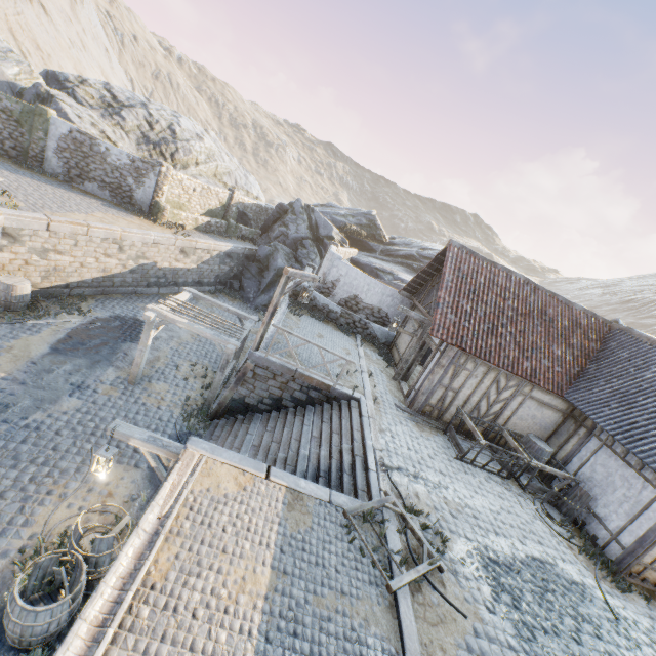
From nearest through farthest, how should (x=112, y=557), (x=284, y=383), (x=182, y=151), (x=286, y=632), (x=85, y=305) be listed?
1. (x=286, y=632)
2. (x=112, y=557)
3. (x=284, y=383)
4. (x=85, y=305)
5. (x=182, y=151)

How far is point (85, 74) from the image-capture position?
156ft

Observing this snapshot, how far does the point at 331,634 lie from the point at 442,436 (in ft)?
25.9

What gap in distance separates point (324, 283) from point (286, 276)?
7.68m

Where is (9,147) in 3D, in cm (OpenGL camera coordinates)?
(-1704, 969, -1756)

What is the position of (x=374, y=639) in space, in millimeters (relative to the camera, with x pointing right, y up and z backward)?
(686, -4575, -4824)

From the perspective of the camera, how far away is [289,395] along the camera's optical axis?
1136cm

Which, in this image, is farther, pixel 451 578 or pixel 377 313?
pixel 377 313

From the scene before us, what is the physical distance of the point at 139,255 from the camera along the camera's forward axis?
55.2 ft

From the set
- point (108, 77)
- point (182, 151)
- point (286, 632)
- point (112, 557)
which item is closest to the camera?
point (286, 632)

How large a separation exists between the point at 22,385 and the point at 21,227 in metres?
6.30

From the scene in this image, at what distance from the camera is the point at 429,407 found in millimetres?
11930

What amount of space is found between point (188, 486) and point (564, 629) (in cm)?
778

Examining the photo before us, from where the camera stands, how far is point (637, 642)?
23.0 feet

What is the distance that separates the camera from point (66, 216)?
45.8 ft

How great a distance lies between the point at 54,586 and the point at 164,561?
12.2 feet

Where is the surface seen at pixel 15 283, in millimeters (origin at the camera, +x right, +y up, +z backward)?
(-11508, 1644, -12094)

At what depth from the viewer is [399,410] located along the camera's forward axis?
11719 mm

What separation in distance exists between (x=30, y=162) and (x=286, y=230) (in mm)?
15004

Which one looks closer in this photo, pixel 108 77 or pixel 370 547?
pixel 370 547

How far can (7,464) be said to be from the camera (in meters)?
7.73

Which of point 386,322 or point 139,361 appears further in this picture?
point 386,322

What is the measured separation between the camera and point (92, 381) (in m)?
11.1
